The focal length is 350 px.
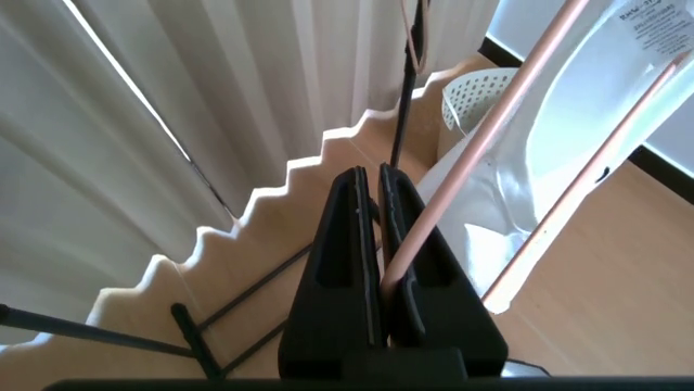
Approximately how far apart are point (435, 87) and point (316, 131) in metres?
0.697

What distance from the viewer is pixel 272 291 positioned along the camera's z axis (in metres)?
1.230

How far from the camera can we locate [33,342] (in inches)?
45.96

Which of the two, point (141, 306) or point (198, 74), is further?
point (141, 306)

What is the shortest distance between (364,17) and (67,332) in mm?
1037

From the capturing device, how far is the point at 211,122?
99.1 centimetres

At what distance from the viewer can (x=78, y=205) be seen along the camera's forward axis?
85.9 centimetres

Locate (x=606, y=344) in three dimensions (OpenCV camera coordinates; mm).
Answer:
(841, 477, 1114)

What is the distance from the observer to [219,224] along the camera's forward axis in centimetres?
126.1

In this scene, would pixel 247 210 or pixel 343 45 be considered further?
pixel 247 210

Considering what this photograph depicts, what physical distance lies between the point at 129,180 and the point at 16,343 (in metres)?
0.752

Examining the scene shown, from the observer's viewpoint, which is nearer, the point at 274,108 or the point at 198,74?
the point at 198,74

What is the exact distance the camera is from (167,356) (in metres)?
1.141

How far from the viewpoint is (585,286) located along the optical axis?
120.5 cm

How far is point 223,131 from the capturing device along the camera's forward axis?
3.463ft

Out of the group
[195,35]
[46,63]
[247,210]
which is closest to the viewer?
[46,63]

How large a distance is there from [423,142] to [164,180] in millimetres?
999

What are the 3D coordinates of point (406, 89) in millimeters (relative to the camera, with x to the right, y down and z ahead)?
(127, -213, 714)

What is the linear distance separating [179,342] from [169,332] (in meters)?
0.051

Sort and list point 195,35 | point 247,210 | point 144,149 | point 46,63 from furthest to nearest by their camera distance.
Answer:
1. point 247,210
2. point 144,149
3. point 195,35
4. point 46,63

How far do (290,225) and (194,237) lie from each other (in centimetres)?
34.6

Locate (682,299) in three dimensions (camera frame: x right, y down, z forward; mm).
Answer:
(1137, 348, 1172)

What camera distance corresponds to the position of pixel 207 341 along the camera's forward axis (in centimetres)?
116.0
